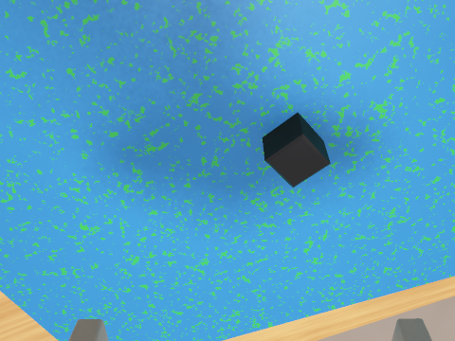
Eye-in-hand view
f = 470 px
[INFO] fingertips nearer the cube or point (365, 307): cube
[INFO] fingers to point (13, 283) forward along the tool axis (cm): 11.1
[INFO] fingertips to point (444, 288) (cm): 21.7
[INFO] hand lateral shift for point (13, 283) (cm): 14.5 left
